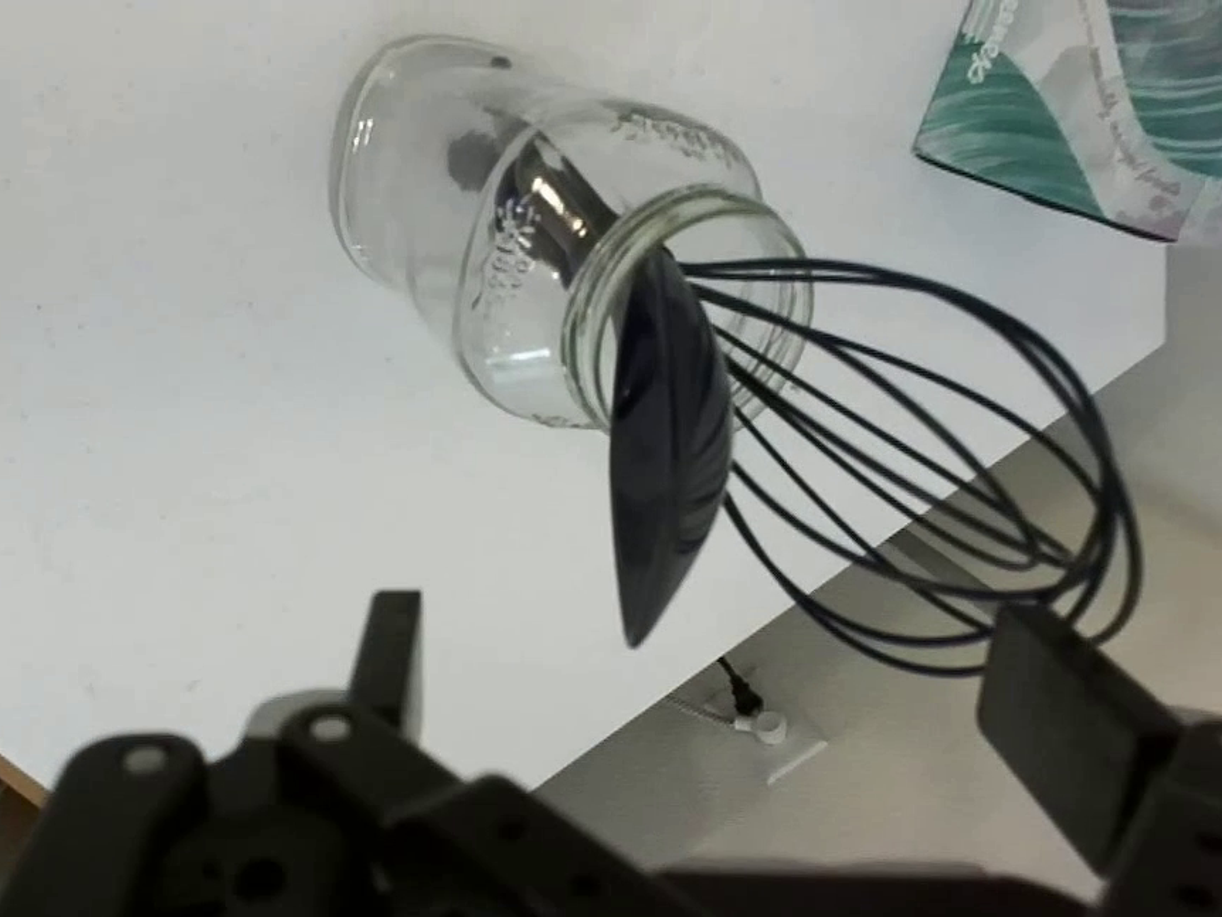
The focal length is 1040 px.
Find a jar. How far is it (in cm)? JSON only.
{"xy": [516, 182], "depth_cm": 25.0}
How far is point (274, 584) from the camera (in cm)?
43.7
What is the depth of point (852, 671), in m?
1.034
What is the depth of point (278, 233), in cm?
36.5
